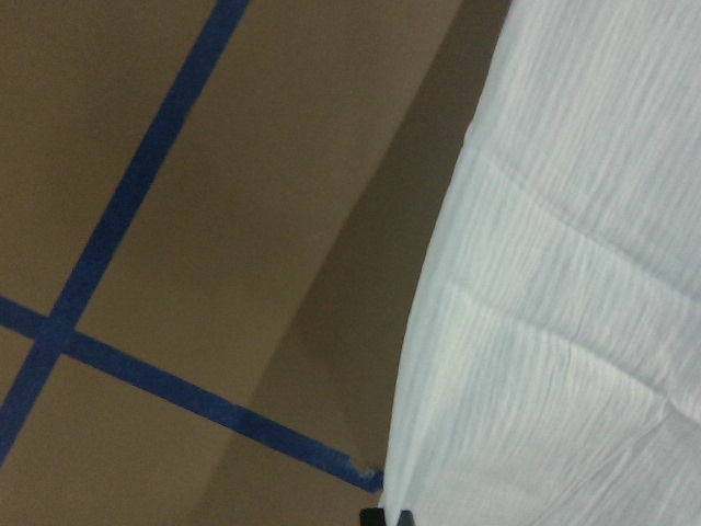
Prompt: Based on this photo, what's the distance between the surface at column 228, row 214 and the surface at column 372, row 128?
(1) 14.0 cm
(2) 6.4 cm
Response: (2) 6.4 cm

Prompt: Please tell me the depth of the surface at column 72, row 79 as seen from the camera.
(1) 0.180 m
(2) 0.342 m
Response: (1) 0.180 m

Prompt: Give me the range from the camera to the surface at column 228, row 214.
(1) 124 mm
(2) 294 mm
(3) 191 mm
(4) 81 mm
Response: (3) 191 mm

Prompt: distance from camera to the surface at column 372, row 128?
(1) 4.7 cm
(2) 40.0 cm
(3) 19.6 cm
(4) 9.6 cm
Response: (3) 19.6 cm

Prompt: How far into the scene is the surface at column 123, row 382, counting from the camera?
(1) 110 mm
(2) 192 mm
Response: (2) 192 mm

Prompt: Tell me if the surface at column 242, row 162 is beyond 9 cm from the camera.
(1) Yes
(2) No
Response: (1) Yes

